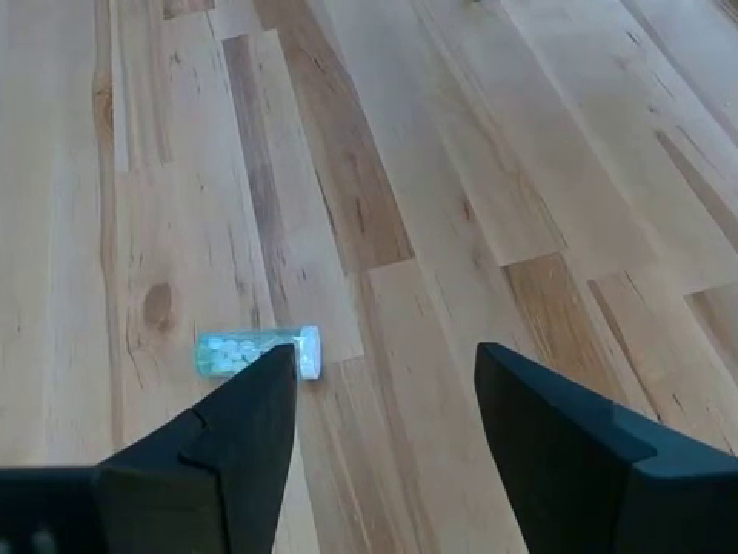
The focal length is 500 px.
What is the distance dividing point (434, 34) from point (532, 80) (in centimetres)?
8.4

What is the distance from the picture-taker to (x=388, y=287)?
0.938 feet

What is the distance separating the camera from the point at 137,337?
10.77 inches

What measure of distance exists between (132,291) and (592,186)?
0.942 feet

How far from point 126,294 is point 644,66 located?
382 mm

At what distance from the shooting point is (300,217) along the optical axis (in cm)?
30.9

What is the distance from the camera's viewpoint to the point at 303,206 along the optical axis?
1.024 feet

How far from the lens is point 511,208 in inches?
12.15

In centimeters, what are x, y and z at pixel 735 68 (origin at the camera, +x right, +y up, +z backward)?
(25.6, 14.6, -35.8)

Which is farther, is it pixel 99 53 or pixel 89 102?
pixel 99 53

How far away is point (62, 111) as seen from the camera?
1.165ft

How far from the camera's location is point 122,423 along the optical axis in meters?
0.25

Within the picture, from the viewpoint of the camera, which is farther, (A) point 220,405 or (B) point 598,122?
(B) point 598,122

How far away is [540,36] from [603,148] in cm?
11.2

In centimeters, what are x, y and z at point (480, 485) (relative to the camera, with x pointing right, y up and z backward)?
(5.3, -9.9, -23.8)

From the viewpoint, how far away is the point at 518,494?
0.09m

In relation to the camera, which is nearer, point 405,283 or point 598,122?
point 405,283
